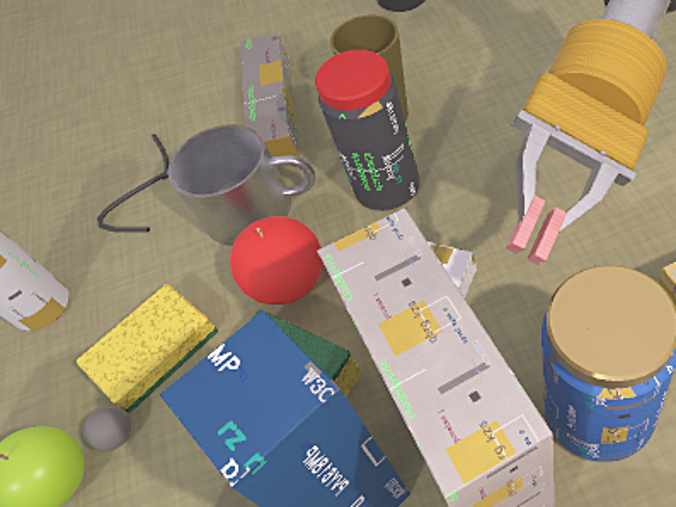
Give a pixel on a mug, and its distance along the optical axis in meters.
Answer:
[223, 169], 0.711 meters

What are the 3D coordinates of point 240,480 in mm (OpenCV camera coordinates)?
(-43, 106, 329)

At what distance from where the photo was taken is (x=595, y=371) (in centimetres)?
35.6

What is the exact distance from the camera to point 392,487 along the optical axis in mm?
461

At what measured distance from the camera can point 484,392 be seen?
0.311 m

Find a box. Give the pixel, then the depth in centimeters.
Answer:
(288, 438), 33.5 centimeters

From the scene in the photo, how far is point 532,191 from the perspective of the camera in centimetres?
39.6

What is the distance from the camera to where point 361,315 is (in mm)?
355

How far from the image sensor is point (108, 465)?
580mm

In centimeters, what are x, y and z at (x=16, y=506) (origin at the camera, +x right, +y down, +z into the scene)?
(-22.1, 17.9, 53.1)

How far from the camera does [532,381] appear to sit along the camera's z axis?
513mm

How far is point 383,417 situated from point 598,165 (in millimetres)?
261

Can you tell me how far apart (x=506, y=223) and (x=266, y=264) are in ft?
0.722

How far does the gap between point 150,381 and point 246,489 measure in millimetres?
285

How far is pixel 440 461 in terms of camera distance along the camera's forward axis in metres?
0.299
